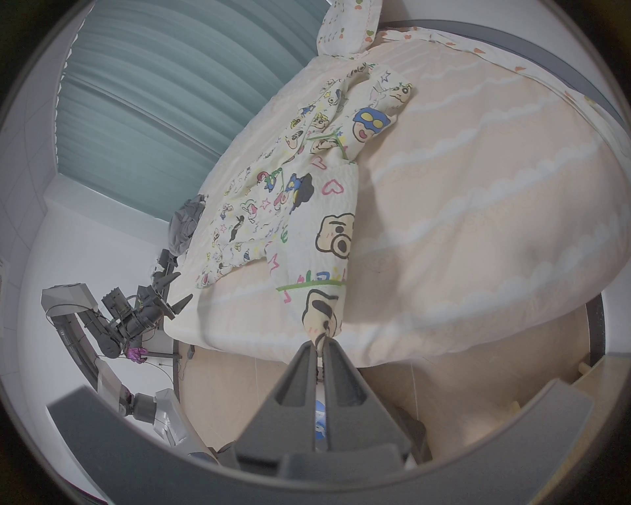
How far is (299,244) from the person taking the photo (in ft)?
0.399

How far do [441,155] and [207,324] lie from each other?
0.526 m

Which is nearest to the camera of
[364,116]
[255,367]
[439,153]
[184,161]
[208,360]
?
[439,153]

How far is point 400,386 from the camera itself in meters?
0.399

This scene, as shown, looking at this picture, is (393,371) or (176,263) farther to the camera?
(176,263)

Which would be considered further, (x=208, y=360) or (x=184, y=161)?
(x=184, y=161)

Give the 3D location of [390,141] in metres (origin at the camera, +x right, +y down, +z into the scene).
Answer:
(0.093, -0.136, 0.174)

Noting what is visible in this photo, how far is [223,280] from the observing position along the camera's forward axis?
13.46 inches

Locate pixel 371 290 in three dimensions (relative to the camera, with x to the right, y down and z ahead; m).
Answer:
(0.049, 0.033, 0.141)

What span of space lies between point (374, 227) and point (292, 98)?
0.683 meters

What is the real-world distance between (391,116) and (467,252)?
0.204 metres

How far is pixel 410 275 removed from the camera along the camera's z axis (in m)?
0.125

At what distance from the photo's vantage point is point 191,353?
1.512 m

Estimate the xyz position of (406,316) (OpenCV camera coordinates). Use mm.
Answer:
(72, 50, 119)

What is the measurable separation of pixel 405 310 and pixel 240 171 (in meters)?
0.634

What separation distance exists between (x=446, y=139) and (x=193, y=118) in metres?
1.942

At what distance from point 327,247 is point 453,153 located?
160 millimetres

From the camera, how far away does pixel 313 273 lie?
106 millimetres

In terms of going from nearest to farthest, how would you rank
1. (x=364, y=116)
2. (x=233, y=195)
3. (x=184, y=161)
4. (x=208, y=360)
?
1. (x=364, y=116)
2. (x=233, y=195)
3. (x=208, y=360)
4. (x=184, y=161)

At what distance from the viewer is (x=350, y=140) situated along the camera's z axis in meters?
0.170

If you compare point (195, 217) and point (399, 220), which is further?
point (195, 217)

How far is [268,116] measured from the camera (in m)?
0.640

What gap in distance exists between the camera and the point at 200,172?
1638 mm
